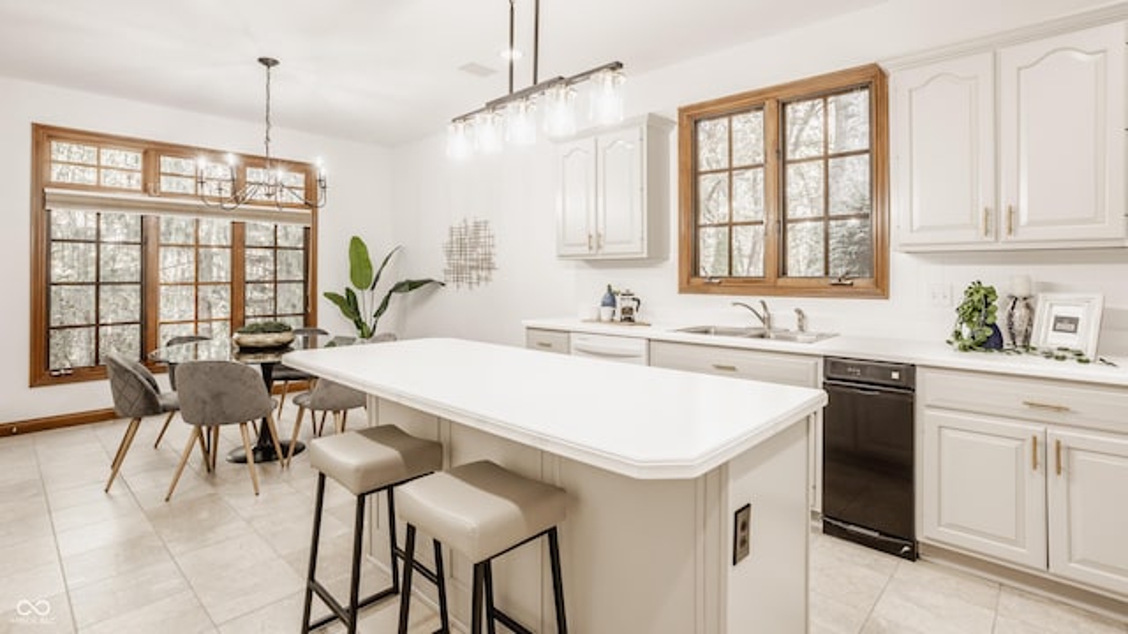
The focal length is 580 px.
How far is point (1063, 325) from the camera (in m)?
2.504
